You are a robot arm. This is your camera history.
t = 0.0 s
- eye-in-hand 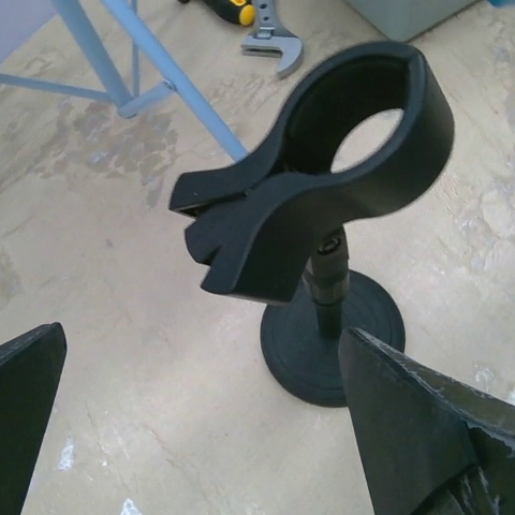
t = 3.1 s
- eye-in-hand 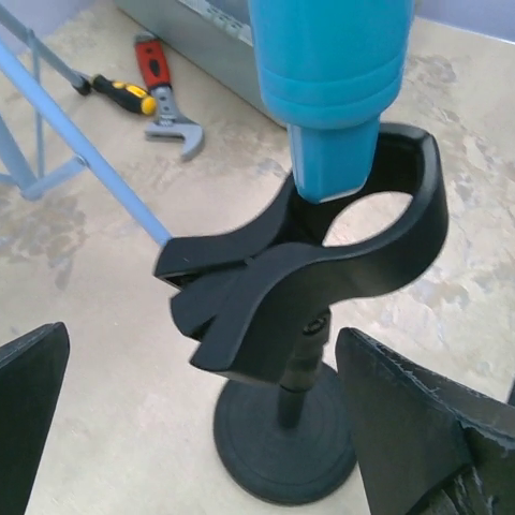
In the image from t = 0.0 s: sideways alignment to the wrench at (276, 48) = right 62 millimeters
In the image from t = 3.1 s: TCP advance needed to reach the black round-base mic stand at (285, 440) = 43 millimeters
